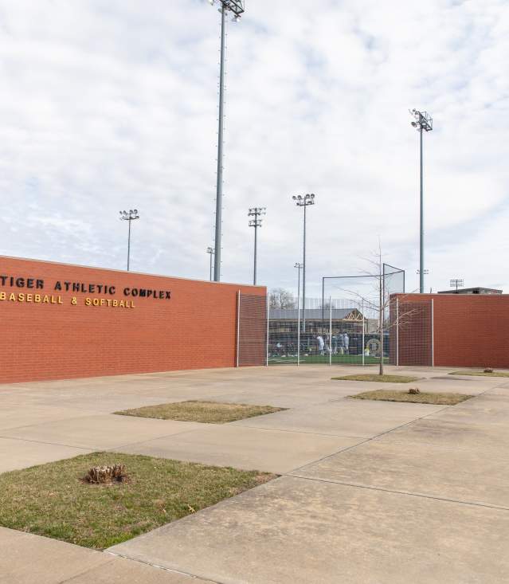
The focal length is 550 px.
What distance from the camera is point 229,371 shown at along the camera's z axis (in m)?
23.5

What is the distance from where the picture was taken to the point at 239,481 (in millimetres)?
5816

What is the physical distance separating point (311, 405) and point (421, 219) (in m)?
24.0

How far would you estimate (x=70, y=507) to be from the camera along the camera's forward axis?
16.1 ft

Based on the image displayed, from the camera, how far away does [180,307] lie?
2319cm

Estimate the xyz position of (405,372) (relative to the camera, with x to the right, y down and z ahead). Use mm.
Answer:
(6274, 3335, 22875)

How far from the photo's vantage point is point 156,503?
16.6 feet

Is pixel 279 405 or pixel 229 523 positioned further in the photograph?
pixel 279 405

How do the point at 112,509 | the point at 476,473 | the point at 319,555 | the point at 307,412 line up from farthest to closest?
the point at 307,412, the point at 476,473, the point at 112,509, the point at 319,555

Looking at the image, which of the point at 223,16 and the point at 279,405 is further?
the point at 223,16

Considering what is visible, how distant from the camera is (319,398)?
44.6 ft

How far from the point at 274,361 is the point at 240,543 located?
25.2m

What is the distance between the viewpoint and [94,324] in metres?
19.8

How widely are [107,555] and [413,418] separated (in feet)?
24.9

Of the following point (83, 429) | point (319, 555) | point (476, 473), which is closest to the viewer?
point (319, 555)

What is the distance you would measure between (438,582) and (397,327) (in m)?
24.5

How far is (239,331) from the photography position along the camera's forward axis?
85.6 ft

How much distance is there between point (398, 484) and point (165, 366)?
17566 millimetres

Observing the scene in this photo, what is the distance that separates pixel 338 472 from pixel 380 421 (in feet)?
12.9

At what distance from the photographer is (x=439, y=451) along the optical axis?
295 inches

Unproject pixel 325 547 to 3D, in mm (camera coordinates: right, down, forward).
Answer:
(529, 1908, 4117)

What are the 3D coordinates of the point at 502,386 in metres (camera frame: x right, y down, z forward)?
(7.75, 2.94, 17.27)

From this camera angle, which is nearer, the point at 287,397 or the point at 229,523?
the point at 229,523
